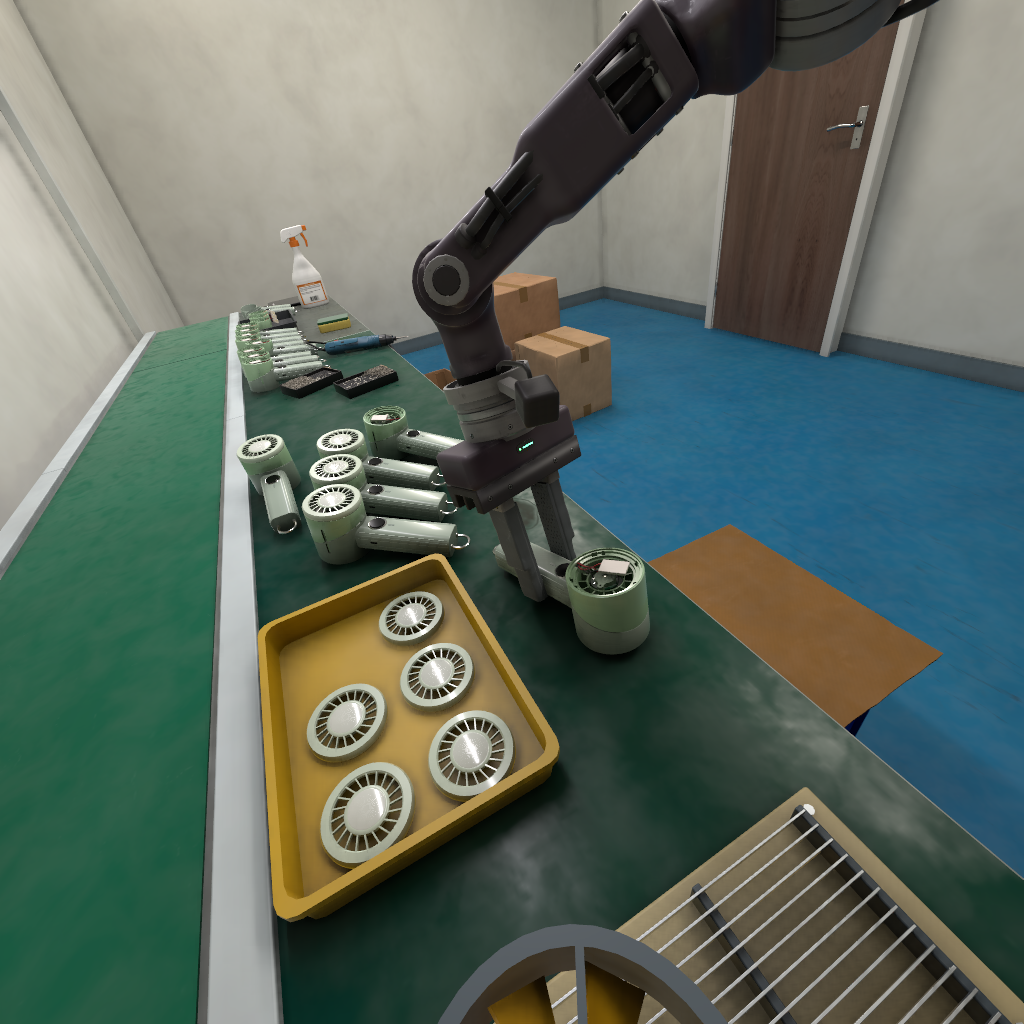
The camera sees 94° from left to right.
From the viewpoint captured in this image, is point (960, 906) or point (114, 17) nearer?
point (960, 906)

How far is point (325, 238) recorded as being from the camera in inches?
125.77

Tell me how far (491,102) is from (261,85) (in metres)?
1.447

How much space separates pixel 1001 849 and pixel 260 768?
1225mm

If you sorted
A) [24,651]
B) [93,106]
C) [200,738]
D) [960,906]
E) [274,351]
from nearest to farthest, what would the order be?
[960,906], [200,738], [24,651], [274,351], [93,106]

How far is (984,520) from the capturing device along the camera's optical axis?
147.1 centimetres

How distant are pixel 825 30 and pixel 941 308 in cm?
276.5

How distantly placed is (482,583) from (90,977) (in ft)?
1.156

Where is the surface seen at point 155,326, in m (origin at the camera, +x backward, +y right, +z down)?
(-2.354, -1.771, -0.922)

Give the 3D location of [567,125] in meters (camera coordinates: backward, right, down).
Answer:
(-0.251, 0.029, -0.205)

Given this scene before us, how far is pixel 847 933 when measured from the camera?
9.24 inches

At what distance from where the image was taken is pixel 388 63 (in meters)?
2.914

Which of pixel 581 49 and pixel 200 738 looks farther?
pixel 581 49

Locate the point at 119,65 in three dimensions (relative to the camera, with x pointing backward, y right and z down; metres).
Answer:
(-2.449, -2.029, -2.308)

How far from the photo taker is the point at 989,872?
25.0 centimetres

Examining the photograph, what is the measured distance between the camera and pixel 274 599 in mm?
503

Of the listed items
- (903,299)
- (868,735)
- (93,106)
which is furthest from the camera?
(93,106)

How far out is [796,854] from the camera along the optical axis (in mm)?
263

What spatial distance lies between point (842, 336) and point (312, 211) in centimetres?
331.5

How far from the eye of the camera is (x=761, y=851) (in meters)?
0.266

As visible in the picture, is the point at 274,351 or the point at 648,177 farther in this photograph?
the point at 648,177

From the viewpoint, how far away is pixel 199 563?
1.887ft

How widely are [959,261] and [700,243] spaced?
4.976ft
